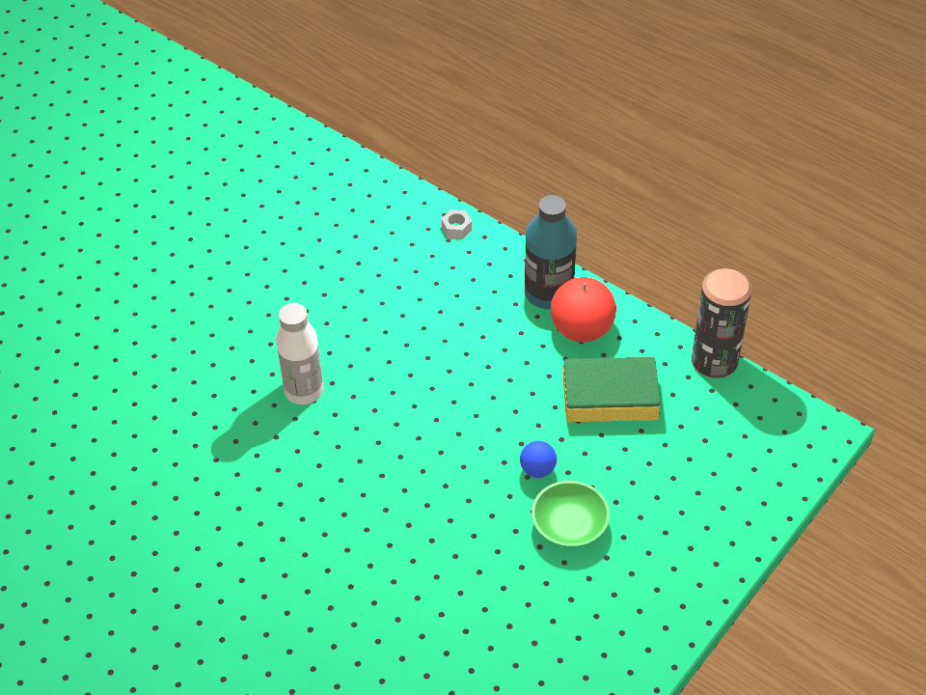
Tell me the distance from the viewpoint to the ball at [538, 458]. In m, please. Return JSON. Answer: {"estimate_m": 1.73}
Would the bottle at [549, 251] be more than 4m from the camera in this shot? Return JSON. Answer: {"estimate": false}
Estimate depth: the can at [721, 322]. In m, please. Return JSON. Answer: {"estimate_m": 1.76}
Estimate the camera's range to the bowl at [570, 513]. In m, please. Return JSON. Answer: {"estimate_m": 1.73}
How long would a straight line from the ball at [538, 458] to the bowl at [570, 513] be? In m, please. Return JSON. Answer: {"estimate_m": 0.07}
What's the distance from my viewpoint to the surface at [592, 413]? In m, please. Return JSON. Answer: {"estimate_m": 1.79}
What depth does the camera see the surface at [595, 441] at? In m, please. Return JSON. Answer: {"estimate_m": 1.79}
